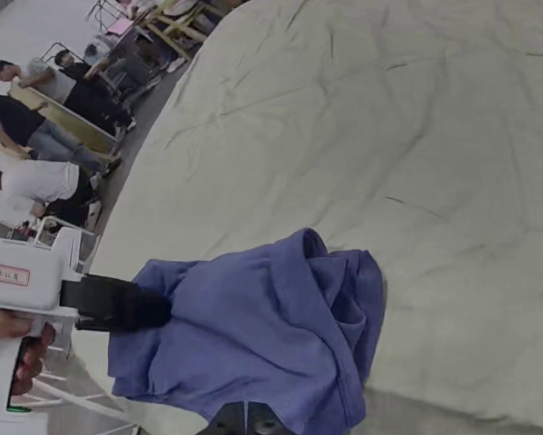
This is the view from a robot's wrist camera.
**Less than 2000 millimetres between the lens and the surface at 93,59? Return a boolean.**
false

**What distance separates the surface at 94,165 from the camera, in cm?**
254.8 centimetres

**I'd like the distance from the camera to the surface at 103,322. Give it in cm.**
22.8 centimetres

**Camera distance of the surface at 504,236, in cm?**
16.8 centimetres

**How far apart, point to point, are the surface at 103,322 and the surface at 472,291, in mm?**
297 millimetres

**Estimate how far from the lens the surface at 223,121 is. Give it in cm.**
47.8 centimetres

